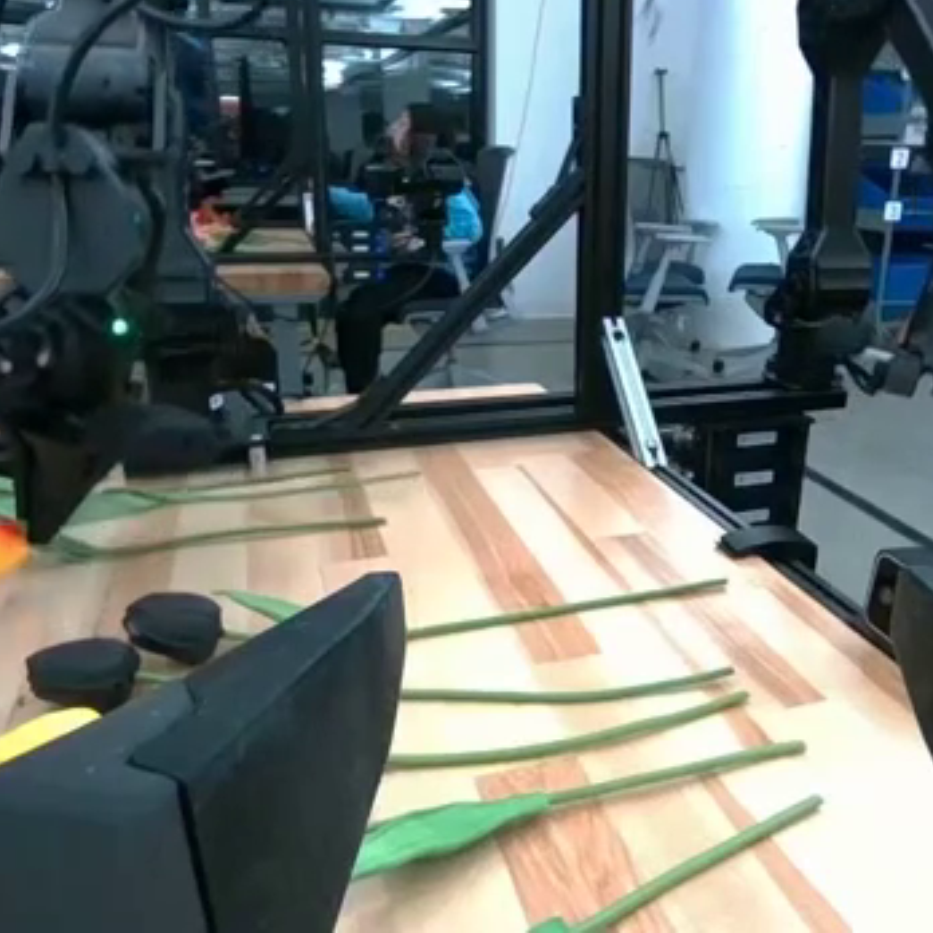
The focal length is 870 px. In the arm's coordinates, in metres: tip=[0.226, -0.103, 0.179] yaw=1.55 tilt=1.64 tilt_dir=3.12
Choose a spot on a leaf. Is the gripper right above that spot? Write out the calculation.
Leaf: pixel (427, 835)
Going straight down, the gripper lands: below the picture
Error right in the picture ~ -0.065 m
Error up in the picture ~ 0.190 m
Picture right, in the arm's axes = (cos(yaw), sin(yaw)) = (cos(1.55), sin(1.55)) = (0.021, 1.000)
Picture up, in the arm's axes = (-sin(yaw), cos(yaw)) = (-1.000, 0.021)
Move = error right * picture right + error up * picture up = -0.065 * (0.021, 1.000) + 0.190 * (-1.000, 0.021) = (-0.191, -0.061) m
Target = tip + move = (0.226, -0.103) + (-0.191, -0.061) = (0.035, -0.164) m
Distance to move = sqrt((-0.191)**2 + (-0.061)**2) = 0.201 m
Lined up (within 0.02 m)? 0.201 >= 0.02, so no
